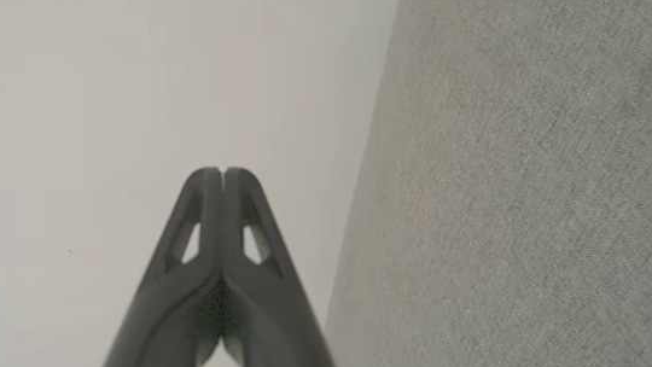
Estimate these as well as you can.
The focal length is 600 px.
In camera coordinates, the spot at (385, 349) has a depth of forty-one centimetres.
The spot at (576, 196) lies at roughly twenty-one centimetres from the camera.
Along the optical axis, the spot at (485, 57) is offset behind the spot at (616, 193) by seven centimetres.
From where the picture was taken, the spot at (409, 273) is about thirty-seven centimetres away.
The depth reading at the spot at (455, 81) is twenty-nine centimetres.
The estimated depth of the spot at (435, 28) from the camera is thirty-one centimetres.
